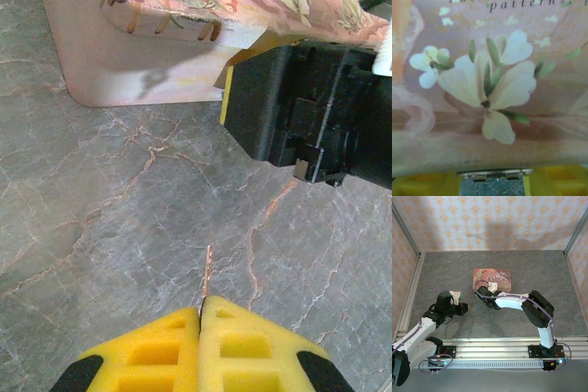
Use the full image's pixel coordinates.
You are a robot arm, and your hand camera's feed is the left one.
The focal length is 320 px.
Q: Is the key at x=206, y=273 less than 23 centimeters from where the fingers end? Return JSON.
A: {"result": true}
